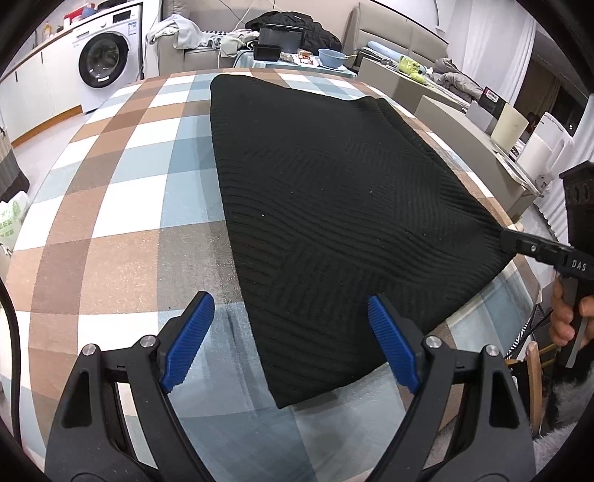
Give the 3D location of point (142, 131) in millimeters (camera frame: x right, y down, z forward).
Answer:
(-214, -148, 255)

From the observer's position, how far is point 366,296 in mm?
138

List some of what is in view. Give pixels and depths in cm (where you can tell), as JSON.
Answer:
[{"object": "black tray", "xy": [266, 51], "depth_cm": 93.3}, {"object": "checked tablecloth", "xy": [123, 193], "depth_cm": 18.4}, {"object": "washing machine", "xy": [108, 56]}, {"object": "black ribbed sweater", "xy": [333, 208], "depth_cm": 17.7}, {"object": "blue bowl", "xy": [332, 58], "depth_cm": 102.5}]

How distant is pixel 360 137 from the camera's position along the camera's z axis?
0.259 meters

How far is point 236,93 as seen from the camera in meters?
0.273

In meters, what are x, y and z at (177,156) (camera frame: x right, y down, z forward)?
(-0.130, -0.089, 0.228)

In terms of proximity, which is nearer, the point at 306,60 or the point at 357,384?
the point at 357,384

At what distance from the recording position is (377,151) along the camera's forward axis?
0.248m

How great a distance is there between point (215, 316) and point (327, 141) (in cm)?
20.4

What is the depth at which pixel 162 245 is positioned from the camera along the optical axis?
16.0 cm

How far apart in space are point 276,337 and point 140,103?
0.463 m

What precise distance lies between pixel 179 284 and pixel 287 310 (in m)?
0.079

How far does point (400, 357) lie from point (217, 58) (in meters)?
1.892

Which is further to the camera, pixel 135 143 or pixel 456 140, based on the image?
pixel 456 140

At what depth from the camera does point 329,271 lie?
144mm

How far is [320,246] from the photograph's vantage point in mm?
154

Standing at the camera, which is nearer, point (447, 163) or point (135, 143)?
point (135, 143)

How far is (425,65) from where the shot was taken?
8.076ft
